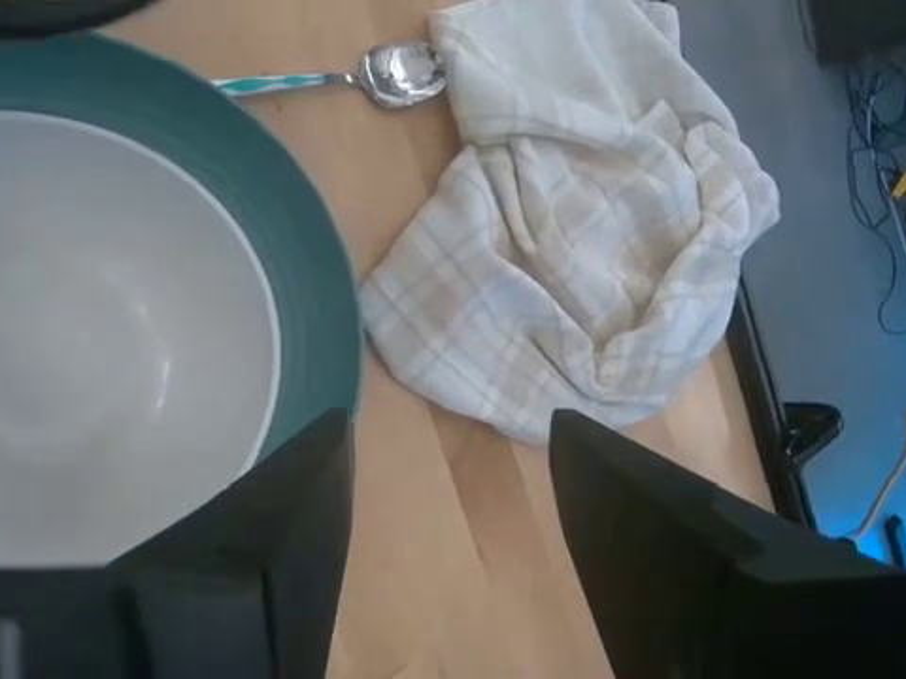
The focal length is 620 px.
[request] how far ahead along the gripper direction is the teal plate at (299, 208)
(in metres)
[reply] 0.198 m.
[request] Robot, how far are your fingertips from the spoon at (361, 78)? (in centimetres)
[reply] 28.7 cm.
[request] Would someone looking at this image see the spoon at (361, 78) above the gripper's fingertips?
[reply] Yes.
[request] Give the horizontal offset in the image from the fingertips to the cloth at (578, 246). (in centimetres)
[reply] Right 9.4 cm.
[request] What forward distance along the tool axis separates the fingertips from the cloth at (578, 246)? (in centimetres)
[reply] 27.3 cm.
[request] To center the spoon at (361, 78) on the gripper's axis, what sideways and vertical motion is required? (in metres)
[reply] Left 0.035 m, up 0.071 m.
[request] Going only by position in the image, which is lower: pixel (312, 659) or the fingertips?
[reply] Pixel (312, 659).
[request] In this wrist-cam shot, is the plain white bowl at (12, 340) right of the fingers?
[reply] No.
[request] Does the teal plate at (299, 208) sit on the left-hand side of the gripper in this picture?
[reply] Yes.
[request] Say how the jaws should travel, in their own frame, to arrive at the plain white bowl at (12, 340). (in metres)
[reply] Left 0.159 m, down 0.026 m, forward 0.119 m.
